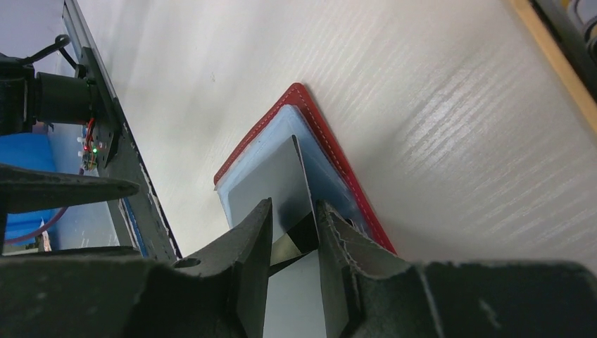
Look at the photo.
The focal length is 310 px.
is the red leather-like bifold card holder seen at (320, 165) behind pixel (404, 56) depth-wise
Yep
How far is the red leather-like bifold card holder seen at (320, 165) located from the silvery grey plastic card seen at (270, 184)?
34 millimetres
Given the silvery grey plastic card seen at (270, 184) and pixel (400, 35), return the one farther from the camera.
The silvery grey plastic card seen at (270, 184)
Compute the depth of pixel (265, 322) in camera coordinates.
191 millimetres
Pixel (237, 282) or pixel (476, 67): which one is nearer the camera?
Pixel (237, 282)
Need depth of pixel (576, 173) from the camera.
91 millimetres
